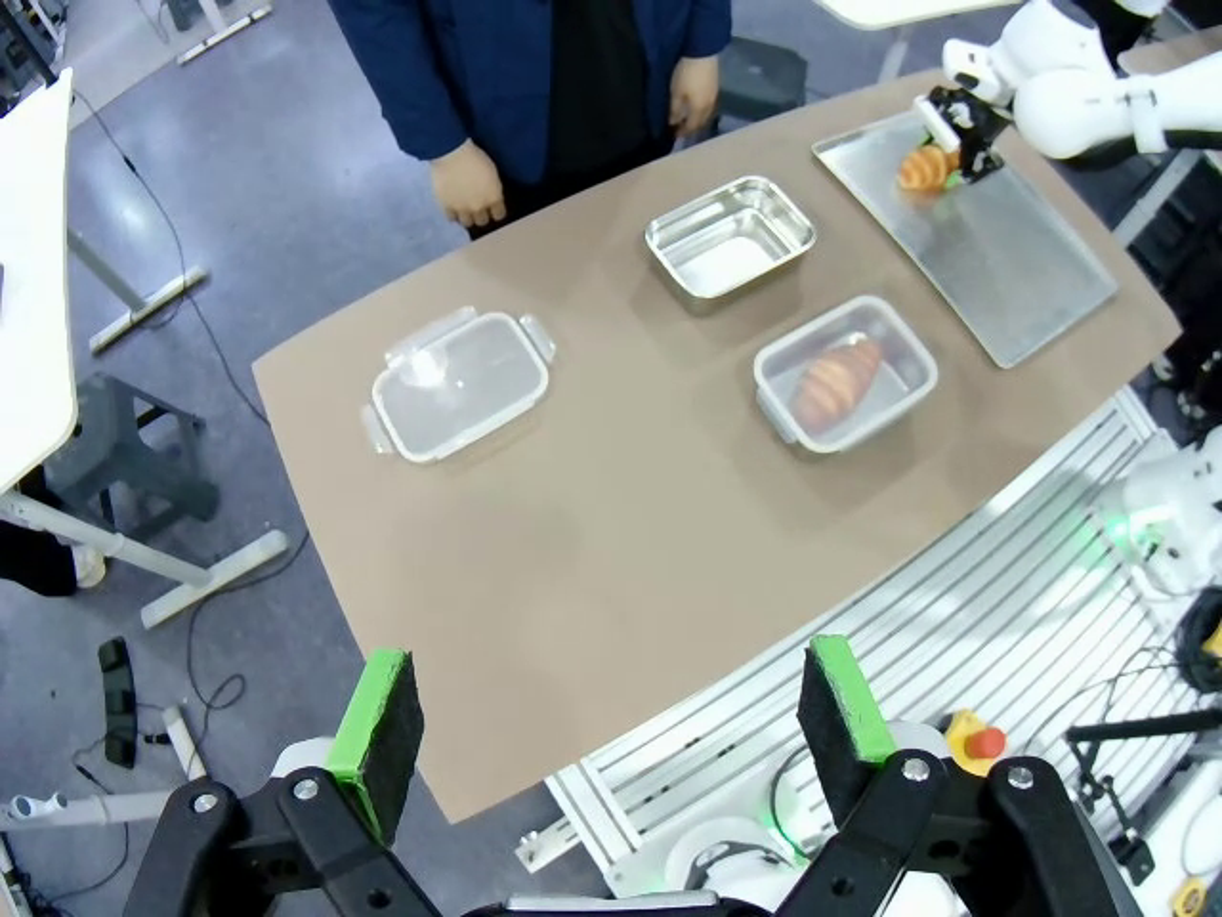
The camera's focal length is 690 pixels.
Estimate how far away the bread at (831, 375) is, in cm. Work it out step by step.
Actual span: about 6.5 cm
Endpoints: (816, 360), (858, 402)
Span in the image = sqrt((858 - 816)^2 + (402 - 360)^2) = 59 px
Distance = focal length * actual span / span in the image = 690 * 6.5 / 59 = 76.0 cm
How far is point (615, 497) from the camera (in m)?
0.722
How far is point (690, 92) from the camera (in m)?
0.922
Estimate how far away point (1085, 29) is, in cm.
51.7
